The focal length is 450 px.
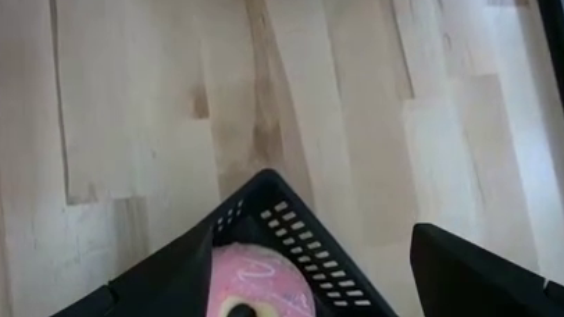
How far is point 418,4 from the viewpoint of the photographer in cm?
33.7

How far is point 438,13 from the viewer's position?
0.340 meters

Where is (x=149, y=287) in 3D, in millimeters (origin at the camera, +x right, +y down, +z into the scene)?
(-22, 21, 73)

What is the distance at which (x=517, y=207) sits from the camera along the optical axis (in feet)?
1.062

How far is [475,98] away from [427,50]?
0.050 metres

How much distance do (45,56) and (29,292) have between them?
0.446ft

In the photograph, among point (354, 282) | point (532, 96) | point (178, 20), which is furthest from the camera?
point (532, 96)

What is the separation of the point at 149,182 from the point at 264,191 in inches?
2.96

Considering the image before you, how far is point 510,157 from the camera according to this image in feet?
1.085

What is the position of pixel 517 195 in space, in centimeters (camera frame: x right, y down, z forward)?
(17.1, 2.7, 32.6)

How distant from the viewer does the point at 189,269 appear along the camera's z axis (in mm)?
84

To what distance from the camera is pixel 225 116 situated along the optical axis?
28.6cm

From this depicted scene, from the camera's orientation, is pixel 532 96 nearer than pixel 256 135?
No

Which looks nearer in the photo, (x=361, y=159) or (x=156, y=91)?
(x=156, y=91)

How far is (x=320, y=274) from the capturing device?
0.845 feet

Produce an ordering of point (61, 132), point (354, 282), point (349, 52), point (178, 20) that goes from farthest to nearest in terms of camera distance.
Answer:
point (349, 52) → point (178, 20) → point (61, 132) → point (354, 282)

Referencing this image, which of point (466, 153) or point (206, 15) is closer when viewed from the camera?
point (206, 15)

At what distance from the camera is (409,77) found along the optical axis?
1.060ft

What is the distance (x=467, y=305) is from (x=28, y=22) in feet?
0.933

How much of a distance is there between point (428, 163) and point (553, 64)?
0.143 m

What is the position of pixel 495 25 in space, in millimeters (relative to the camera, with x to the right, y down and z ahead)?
(165, -102, 350)

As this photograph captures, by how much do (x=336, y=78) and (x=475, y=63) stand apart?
4.45 inches

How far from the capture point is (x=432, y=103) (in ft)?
1.063
